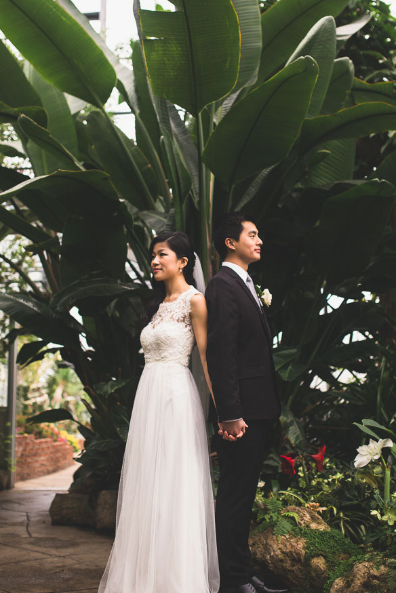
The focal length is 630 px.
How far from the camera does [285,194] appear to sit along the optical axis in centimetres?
325

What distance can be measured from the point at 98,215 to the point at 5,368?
3.46m

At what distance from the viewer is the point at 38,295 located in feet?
13.5

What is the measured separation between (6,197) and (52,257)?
1.57 meters

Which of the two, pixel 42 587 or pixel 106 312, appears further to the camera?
pixel 106 312

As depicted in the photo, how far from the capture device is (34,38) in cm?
292

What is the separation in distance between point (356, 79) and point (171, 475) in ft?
7.64

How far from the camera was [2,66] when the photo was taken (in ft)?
10.5

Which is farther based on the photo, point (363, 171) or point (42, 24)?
point (363, 171)

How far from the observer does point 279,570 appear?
235 centimetres

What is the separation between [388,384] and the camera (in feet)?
9.95

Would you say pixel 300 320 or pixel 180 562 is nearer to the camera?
pixel 180 562

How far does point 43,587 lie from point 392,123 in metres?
2.39

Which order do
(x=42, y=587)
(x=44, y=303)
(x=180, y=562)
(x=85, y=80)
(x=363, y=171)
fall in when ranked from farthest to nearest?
1. (x=363, y=171)
2. (x=44, y=303)
3. (x=85, y=80)
4. (x=42, y=587)
5. (x=180, y=562)

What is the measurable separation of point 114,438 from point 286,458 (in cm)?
118

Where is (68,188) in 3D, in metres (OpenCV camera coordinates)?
(-0.59, -0.49, 2.83)

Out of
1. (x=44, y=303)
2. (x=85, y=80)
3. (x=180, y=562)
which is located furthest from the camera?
(x=44, y=303)

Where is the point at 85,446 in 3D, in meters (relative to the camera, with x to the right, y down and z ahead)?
(-0.63, 0.84, 3.54)

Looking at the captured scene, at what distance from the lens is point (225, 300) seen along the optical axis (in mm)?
2210

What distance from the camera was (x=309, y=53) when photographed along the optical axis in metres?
3.01

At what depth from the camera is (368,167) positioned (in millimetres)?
4304

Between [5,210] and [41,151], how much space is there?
0.45 meters

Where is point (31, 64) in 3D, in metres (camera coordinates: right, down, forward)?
(-0.81, -1.13, 2.99)
